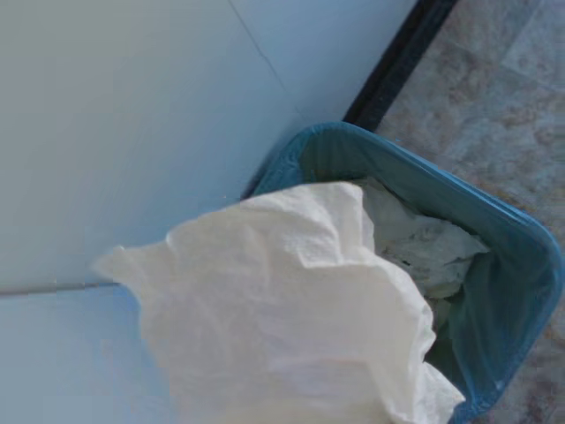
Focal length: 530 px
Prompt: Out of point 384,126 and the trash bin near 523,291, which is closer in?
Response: the trash bin near 523,291

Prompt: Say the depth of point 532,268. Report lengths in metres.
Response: 0.613 metres

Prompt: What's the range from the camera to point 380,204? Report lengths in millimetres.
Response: 858 millimetres

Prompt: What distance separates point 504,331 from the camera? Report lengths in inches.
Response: 25.4 inches

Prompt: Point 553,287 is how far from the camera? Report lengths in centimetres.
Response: 57.9 centimetres

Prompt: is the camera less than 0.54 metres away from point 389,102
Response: no

